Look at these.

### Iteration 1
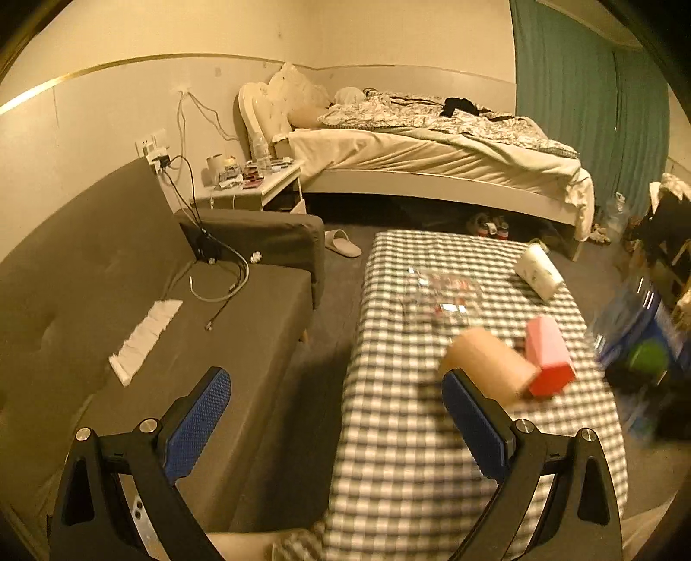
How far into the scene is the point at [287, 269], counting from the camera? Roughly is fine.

Roughly 81 cm.

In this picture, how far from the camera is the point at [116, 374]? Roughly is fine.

Roughly 51 cm.

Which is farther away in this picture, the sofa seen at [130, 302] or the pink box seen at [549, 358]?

The sofa.

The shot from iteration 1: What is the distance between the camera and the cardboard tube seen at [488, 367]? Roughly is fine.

Roughly 21 cm.


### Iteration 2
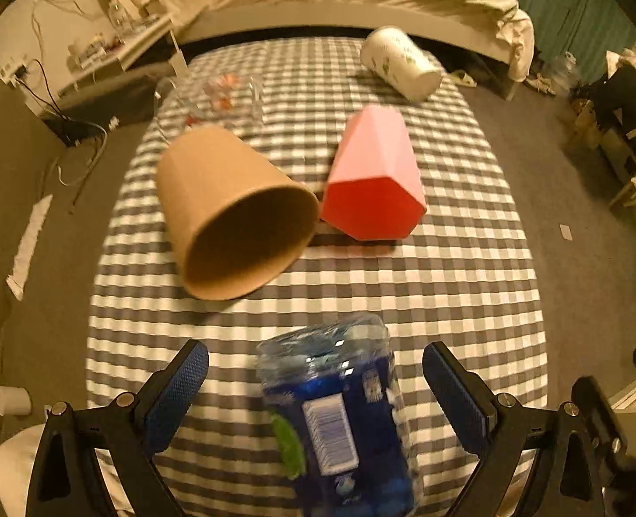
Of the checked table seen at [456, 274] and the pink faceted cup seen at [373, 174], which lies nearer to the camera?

The pink faceted cup.

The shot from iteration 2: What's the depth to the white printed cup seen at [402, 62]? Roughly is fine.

Roughly 22 cm.

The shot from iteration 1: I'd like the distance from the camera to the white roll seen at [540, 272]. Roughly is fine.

Roughly 34 cm.

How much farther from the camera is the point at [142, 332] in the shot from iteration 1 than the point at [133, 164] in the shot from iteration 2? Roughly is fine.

40 cm.

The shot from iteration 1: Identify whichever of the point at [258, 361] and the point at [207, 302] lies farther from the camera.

The point at [207, 302].

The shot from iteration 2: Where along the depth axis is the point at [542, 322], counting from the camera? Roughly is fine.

Roughly 17 cm.

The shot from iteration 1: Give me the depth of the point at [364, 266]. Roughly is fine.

Roughly 130 cm.

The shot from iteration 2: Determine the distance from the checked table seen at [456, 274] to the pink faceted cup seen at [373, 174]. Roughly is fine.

Roughly 10 cm.

